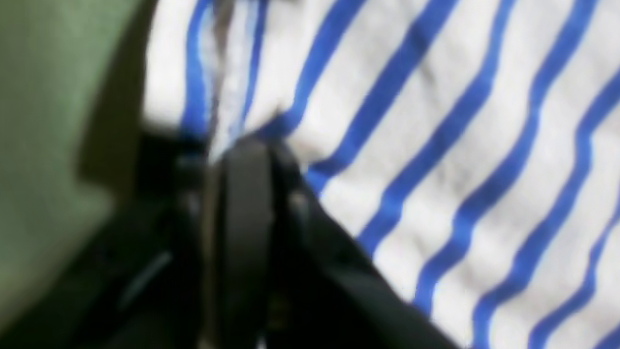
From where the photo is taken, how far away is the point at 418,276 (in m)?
0.142

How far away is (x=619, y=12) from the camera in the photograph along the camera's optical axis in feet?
0.587

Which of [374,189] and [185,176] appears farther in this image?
[374,189]

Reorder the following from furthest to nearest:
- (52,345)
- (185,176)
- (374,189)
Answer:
(374,189) > (185,176) > (52,345)

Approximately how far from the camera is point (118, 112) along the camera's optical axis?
11.4cm

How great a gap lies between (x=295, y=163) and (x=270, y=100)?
0.020 m

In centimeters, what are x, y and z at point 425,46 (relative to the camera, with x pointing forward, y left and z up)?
(14.8, -2.9, 3.3)

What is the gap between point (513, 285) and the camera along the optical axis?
15.7cm

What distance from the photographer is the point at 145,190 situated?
0.375 ft

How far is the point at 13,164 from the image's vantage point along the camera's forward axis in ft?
0.338

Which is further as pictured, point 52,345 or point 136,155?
point 136,155

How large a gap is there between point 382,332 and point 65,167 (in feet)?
0.246

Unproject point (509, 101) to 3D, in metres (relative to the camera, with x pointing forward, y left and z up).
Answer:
(0.159, -0.054, 0.020)

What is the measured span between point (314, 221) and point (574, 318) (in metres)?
0.108

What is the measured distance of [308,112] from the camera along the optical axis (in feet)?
0.426

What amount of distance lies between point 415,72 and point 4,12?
10.0 centimetres

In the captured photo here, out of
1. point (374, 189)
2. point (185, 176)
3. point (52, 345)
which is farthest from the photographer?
point (374, 189)

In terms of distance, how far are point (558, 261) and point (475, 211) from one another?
0.100 feet

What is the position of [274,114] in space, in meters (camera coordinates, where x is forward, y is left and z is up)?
(0.121, 0.009, 0.013)

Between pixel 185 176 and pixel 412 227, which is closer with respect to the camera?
pixel 185 176

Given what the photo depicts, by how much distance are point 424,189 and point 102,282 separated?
96 millimetres

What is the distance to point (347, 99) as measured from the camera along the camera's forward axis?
0.138m

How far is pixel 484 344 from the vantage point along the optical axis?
151mm
